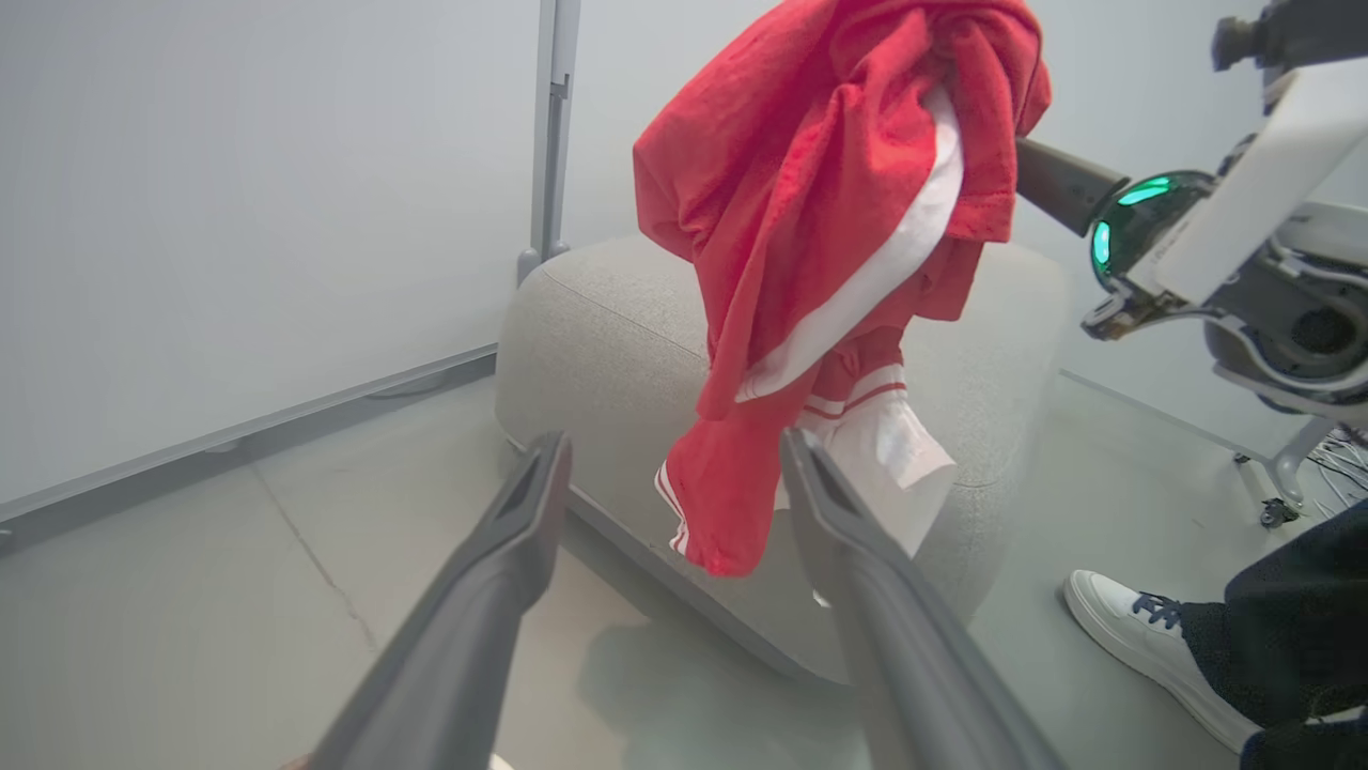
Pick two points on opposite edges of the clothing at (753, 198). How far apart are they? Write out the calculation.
Physical size ~ 13.7 cm
Opposite edges: (656, 119), (906, 322)
Size in the image = sqrt((906 - 656)**2 + (322 - 119)**2) = 322 px
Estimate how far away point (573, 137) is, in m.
0.823
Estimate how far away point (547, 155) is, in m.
0.799
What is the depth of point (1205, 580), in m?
0.828
